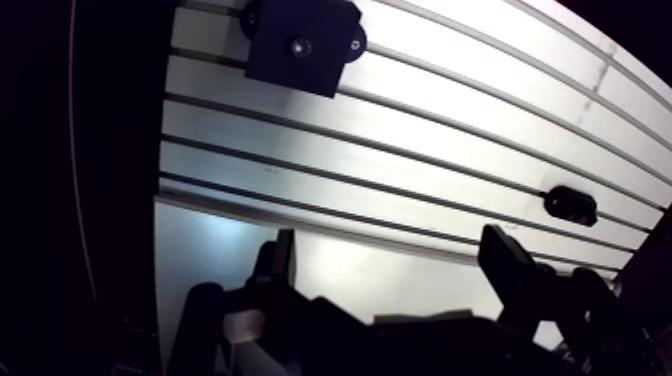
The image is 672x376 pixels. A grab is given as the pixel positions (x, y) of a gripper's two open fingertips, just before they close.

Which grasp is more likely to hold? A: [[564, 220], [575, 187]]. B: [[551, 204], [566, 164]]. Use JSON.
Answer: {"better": "A", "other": "finger_hits_object"}

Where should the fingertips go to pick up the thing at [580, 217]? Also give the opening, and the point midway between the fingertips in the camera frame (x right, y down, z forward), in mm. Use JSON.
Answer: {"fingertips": [[561, 227], [581, 180]], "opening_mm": 81, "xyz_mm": [346, 17, 451]}

